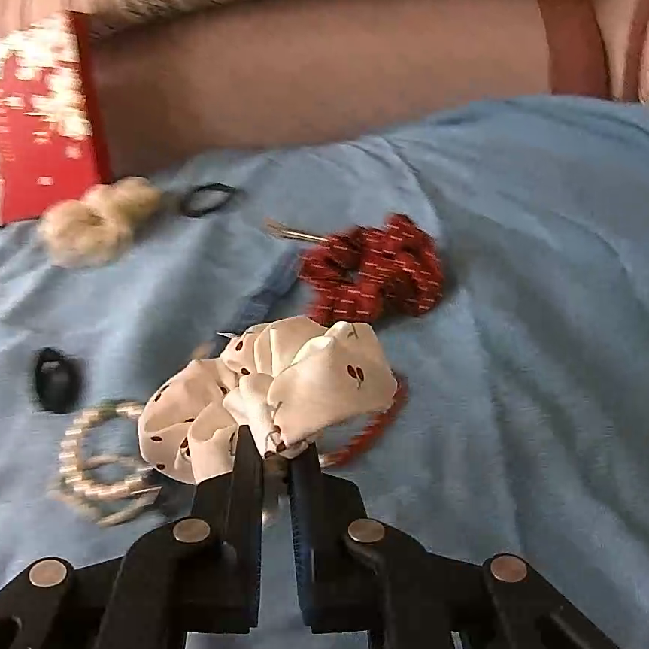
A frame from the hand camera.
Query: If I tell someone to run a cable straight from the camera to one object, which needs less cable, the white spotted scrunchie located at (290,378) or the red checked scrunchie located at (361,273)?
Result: the white spotted scrunchie
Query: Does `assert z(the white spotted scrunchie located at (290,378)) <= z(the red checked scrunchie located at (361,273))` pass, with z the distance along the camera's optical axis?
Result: yes
